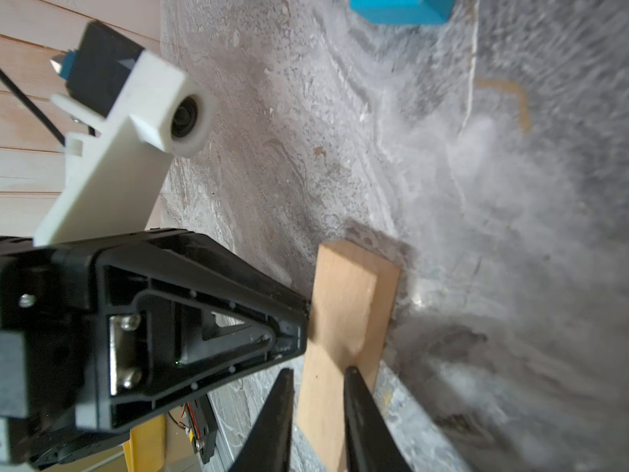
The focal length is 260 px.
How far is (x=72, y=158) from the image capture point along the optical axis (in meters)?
0.112

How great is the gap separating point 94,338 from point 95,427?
30 mm

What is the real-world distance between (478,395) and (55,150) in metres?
0.600

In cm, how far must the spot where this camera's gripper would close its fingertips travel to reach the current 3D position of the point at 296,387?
6.5

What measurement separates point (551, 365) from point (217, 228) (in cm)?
23.0

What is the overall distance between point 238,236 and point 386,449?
0.549 feet

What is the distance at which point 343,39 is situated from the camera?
105 millimetres

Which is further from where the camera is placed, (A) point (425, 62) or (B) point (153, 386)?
(B) point (153, 386)

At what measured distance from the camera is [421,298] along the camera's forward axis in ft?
0.290

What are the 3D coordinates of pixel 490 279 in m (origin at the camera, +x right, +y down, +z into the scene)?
(0.049, 0.011, 0.072)

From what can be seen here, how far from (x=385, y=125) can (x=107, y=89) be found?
4.09 inches

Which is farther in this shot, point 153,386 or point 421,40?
point 153,386

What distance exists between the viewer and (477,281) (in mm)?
74

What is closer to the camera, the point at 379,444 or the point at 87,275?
the point at 379,444

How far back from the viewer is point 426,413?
0.091 m

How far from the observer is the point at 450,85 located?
0.246 feet

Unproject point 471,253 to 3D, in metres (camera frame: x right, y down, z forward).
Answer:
(0.045, 0.005, 0.075)

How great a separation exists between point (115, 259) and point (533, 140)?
0.421 ft

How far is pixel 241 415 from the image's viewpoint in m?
0.230

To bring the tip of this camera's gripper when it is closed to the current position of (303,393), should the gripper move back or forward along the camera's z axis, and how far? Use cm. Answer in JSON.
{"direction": "forward", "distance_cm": 2.7}

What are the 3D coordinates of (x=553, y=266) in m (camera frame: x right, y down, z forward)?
(0.056, 0.007, 0.061)

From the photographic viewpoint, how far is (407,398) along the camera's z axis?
0.097 m

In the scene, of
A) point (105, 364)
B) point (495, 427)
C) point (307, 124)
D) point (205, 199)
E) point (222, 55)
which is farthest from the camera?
point (205, 199)

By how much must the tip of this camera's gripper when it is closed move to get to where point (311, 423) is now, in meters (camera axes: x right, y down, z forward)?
(-0.004, 0.028, 0.023)

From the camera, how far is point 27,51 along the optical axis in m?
0.364

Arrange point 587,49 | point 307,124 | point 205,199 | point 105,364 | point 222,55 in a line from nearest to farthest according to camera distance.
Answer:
point 587,49, point 105,364, point 307,124, point 222,55, point 205,199

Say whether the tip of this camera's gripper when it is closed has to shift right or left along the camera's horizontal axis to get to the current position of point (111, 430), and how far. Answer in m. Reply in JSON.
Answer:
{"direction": "left", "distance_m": 0.075}
